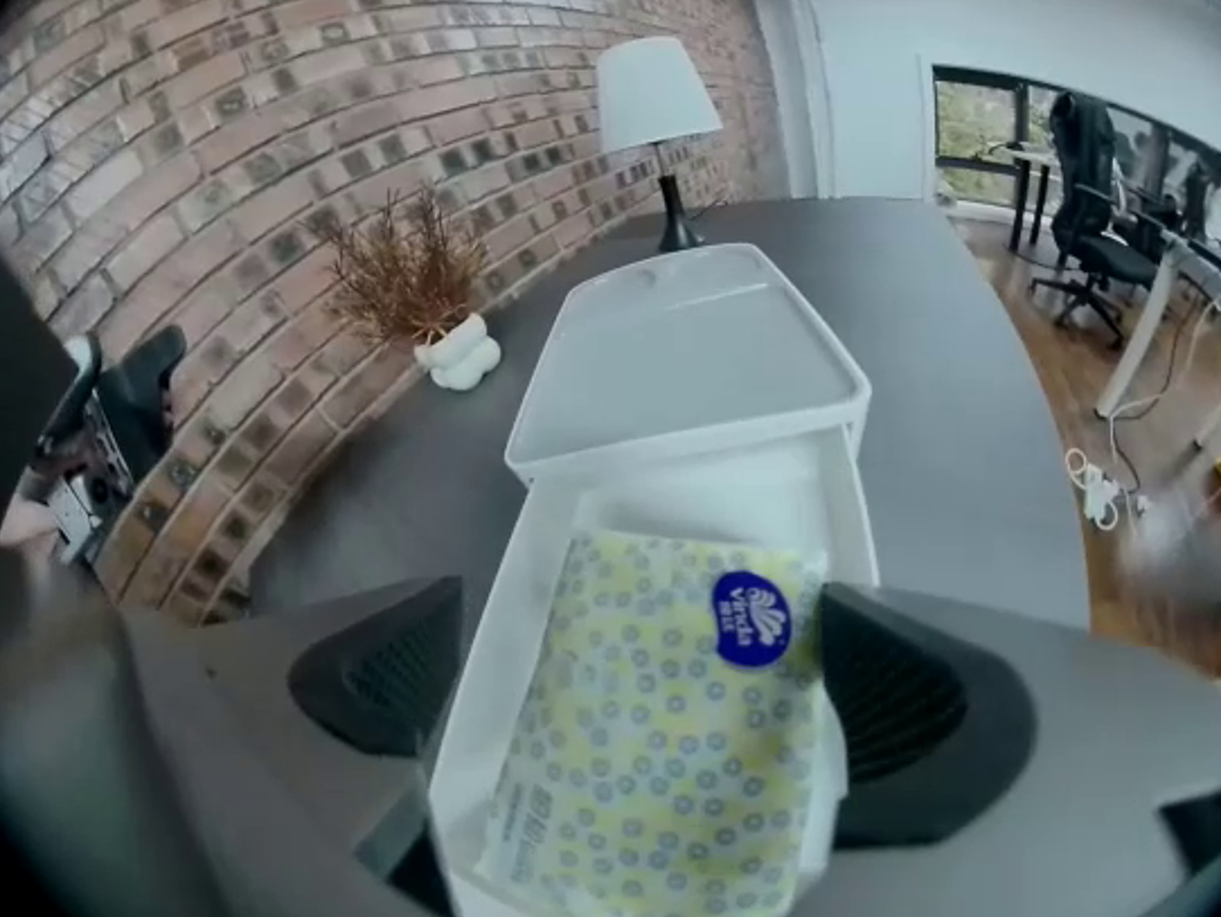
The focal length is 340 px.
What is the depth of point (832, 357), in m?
0.167
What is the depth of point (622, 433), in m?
0.170
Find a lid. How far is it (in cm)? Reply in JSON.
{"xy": [685, 352], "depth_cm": 20.5}
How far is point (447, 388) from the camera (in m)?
0.458
